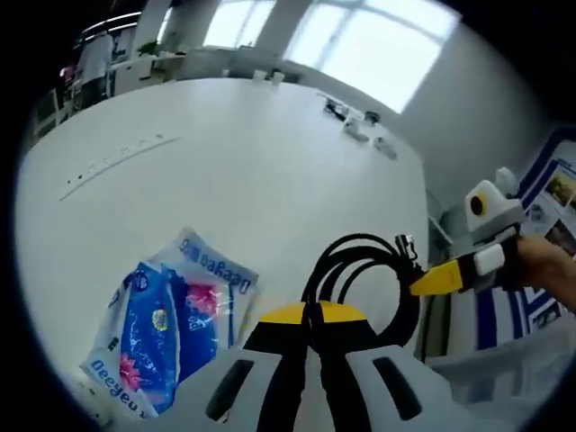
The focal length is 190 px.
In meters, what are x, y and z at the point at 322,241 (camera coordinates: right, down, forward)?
(0.023, 0.028, 0.275)

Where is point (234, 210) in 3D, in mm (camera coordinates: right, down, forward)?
(-99, -16, 249)

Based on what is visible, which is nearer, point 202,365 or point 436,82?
point 202,365

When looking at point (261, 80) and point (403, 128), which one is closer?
point (261, 80)

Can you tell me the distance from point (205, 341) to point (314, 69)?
2.588 metres

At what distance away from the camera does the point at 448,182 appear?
5.692 ft

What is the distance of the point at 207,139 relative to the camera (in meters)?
0.332

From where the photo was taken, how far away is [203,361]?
107mm

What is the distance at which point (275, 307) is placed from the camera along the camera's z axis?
0.617ft

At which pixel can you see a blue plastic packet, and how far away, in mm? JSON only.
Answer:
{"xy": [172, 328], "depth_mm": 99}

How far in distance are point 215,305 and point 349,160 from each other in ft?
1.606

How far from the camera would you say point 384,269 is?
0.289 meters

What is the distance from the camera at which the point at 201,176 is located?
26.1 centimetres

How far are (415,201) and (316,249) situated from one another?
0.457 meters

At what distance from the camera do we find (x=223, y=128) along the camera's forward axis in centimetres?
38.2

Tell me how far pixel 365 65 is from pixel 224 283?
7.818 ft

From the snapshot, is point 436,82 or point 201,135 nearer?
point 201,135

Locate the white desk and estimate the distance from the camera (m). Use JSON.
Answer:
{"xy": [251, 163], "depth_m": 0.331}

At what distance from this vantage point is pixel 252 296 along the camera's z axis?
0.609 ft

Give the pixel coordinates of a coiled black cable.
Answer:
(364,270)
